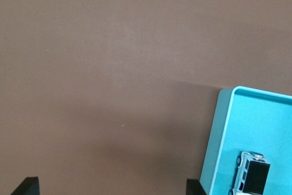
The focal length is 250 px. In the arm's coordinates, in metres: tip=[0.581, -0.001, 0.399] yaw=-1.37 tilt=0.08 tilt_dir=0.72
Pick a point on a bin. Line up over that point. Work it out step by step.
Bin: pixel (217, 145)
Where the gripper would land: (132, 113)
Gap right in the picture ~ 0.168 m
Gap up in the picture ~ -0.057 m
Picture right, in the arm's axes = (cos(yaw), sin(yaw)) = (cos(-1.37), sin(-1.37)) = (0.199, -0.980)
Picture up, in the arm's axes = (-sin(yaw), cos(yaw)) = (0.980, 0.199)
Move = gap right * picture right + gap up * picture up = 0.168 * (0.199, -0.980) + (-0.057) * (0.980, 0.199) = (-0.022, -0.176) m
Goal = tip + move = (0.581, -0.001) + (-0.022, -0.176) = (0.559, -0.177) m
Distance to move = sqrt((-0.022)**2 + (-0.176)**2) = 0.177 m
Lined up before moving (within 0.02 m)? 0.177 >= 0.02, so no
